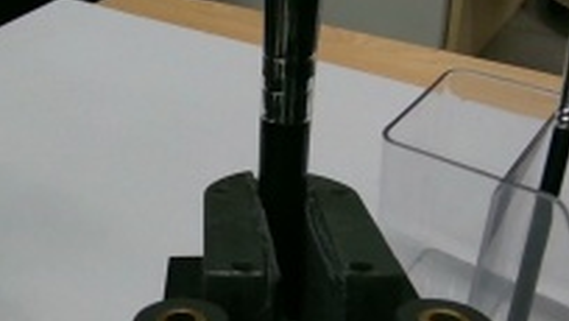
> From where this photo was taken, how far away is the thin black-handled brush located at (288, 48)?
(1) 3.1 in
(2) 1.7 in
1
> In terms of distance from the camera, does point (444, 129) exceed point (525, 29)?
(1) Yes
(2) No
2
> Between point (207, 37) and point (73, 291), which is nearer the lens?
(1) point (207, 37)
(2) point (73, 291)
2
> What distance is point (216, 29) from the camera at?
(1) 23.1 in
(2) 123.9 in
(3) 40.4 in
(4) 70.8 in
1
